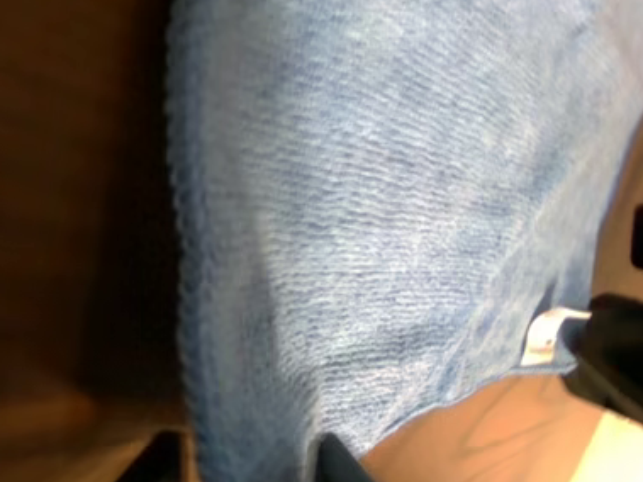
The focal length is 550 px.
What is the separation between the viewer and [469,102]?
149mm

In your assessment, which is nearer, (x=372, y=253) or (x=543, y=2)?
(x=372, y=253)

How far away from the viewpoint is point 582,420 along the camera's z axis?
615mm

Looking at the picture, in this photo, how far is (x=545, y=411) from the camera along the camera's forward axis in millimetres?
435

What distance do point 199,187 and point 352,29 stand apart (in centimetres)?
4.3

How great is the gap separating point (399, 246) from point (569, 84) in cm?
10.6

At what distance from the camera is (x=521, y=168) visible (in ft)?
0.635

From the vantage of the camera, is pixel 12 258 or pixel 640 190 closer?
pixel 12 258

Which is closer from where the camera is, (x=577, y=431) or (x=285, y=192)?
(x=285, y=192)

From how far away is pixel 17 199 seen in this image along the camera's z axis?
0.065 metres

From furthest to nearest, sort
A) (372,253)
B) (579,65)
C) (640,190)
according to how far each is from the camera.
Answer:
(640,190) → (579,65) → (372,253)

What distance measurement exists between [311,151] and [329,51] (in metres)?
0.018

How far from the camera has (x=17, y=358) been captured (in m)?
0.071

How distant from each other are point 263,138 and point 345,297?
4.9 centimetres

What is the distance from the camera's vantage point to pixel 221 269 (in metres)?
0.089

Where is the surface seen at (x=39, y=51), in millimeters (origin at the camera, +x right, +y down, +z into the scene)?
(-33, -22, 61)

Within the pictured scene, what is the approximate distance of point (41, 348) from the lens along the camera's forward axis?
0.074 metres

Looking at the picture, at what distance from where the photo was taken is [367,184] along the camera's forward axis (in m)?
0.123

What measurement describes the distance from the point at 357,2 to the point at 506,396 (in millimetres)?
269

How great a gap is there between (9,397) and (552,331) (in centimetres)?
27.6

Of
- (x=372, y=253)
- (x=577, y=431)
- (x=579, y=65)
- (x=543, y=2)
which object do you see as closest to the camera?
(x=372, y=253)

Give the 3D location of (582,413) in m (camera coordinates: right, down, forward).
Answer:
(0.263, 0.177, 0.595)

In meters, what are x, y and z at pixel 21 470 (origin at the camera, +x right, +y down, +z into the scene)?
(-0.046, 0.035, 0.077)
